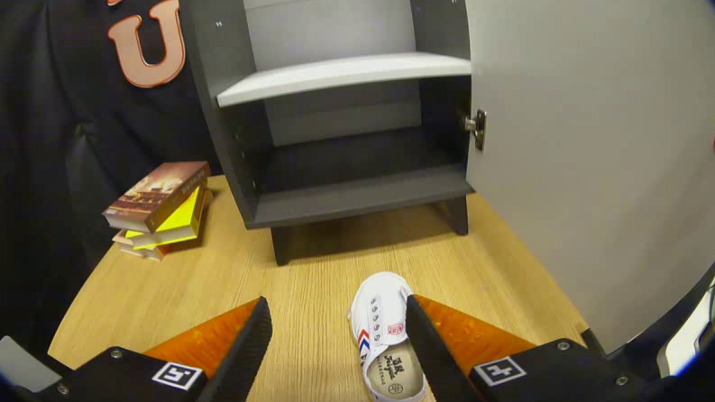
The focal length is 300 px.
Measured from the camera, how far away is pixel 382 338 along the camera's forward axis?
11.17 inches

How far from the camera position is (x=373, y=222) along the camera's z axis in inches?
22.33

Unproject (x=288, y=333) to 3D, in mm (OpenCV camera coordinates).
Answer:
(-92, 216, 368)

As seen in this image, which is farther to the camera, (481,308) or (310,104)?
(310,104)

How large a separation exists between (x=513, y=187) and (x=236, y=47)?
18.70 inches

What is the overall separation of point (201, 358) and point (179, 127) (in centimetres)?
87.7

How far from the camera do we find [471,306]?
0.381 metres

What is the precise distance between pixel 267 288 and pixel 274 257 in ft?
0.258

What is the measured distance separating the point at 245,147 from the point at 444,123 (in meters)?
0.347

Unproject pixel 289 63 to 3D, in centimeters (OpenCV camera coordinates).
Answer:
(-13.6, -32.1, 53.2)

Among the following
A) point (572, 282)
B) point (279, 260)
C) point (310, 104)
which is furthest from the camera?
point (310, 104)

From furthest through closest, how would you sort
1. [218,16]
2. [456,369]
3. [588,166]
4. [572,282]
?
[218,16] → [572,282] → [588,166] → [456,369]

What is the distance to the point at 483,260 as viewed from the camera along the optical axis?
452 mm

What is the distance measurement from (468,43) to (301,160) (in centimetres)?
38.3

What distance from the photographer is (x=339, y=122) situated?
629 millimetres

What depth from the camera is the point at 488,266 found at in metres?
0.441

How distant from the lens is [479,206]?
1.883 ft

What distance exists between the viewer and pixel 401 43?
53.4 cm

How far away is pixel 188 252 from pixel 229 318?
48.7cm

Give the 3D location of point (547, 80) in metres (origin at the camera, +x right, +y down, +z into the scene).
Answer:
(0.179, -0.122, 0.210)

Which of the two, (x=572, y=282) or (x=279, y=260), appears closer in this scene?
(x=572, y=282)

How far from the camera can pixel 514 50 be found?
23.7cm

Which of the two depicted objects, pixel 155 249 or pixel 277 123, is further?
pixel 277 123
